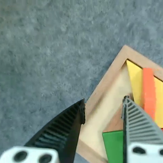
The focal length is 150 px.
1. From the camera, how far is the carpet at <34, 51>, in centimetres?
18.0 cm
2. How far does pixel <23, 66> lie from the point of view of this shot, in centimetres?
18.5 cm
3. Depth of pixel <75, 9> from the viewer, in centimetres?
16.2 cm
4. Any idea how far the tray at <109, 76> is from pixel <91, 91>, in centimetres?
2.7 cm
